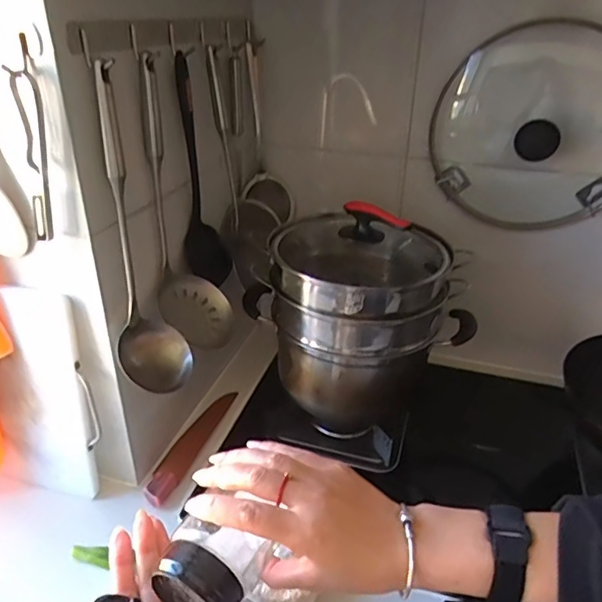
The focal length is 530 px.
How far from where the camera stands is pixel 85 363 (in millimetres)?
636

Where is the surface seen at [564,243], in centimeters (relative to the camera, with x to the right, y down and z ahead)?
(46.7, -10.2, 93.6)

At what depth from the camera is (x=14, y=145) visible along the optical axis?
1.746 feet

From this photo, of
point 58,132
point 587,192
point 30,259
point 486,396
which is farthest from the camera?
point 486,396

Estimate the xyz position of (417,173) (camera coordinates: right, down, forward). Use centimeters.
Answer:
(19.1, -21.0, 86.8)

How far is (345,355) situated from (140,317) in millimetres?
258

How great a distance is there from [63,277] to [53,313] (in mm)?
50

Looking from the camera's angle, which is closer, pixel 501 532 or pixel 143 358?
pixel 501 532

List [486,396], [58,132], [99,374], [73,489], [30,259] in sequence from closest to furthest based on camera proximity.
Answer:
[58,132], [30,259], [99,374], [73,489], [486,396]

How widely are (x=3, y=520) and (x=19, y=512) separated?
0.087 feet

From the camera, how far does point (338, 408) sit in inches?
28.62

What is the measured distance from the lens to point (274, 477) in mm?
361

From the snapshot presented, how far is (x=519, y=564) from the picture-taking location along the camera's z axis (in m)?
0.334

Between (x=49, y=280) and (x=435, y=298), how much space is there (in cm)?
48.3

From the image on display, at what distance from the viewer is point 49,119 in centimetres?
50.0

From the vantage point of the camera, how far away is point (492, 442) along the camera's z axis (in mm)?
980

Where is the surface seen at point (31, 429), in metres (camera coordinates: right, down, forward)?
(-0.350, 0.167, 0.687)

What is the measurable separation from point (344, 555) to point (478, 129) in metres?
0.837

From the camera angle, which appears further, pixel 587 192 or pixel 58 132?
pixel 587 192

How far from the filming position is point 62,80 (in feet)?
1.578

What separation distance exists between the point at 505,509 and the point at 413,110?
601mm

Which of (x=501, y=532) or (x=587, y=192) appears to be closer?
(x=501, y=532)

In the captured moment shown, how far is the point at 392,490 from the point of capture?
2.878 ft
